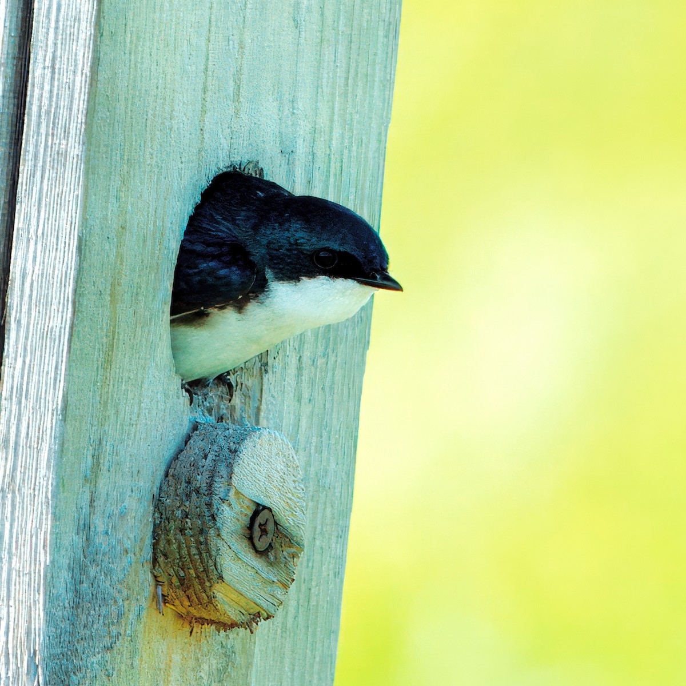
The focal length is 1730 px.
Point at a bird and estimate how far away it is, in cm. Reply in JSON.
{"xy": [266, 271], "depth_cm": 34.0}
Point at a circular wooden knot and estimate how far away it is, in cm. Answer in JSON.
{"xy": [229, 526], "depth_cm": 30.3}
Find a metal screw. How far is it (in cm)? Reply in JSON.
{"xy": [261, 528], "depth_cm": 30.8}
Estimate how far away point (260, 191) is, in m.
0.34
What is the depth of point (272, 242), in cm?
33.9
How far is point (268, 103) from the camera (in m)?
0.34
